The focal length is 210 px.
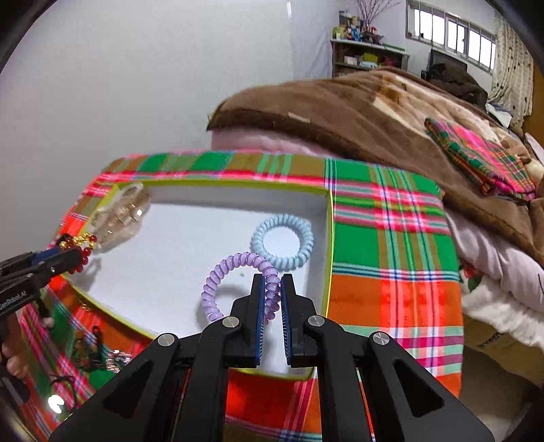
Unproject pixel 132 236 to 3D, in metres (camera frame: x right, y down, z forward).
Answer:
(-0.161, 0.009, 0.206)

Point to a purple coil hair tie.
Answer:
(235,275)

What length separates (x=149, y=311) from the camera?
0.493 ft

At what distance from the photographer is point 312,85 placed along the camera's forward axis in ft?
1.32

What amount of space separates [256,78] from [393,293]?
1.36 m

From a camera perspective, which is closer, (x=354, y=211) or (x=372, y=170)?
(x=354, y=211)

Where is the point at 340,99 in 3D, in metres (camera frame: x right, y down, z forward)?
(0.153, -0.282, 0.378)

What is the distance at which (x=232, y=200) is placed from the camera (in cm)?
21.0

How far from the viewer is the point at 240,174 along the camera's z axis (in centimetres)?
25.2

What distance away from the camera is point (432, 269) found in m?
0.14

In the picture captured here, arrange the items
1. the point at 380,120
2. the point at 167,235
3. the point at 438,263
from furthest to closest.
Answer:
1. the point at 380,120
2. the point at 167,235
3. the point at 438,263

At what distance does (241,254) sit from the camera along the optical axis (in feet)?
0.46

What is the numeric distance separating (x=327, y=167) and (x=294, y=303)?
0.20 metres

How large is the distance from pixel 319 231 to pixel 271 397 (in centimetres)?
13.7

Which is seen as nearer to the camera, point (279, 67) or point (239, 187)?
point (239, 187)

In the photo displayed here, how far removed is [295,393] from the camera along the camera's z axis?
10.7cm

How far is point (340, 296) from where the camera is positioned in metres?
0.15

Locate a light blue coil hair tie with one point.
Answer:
(283, 240)

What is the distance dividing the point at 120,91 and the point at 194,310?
89.8 centimetres
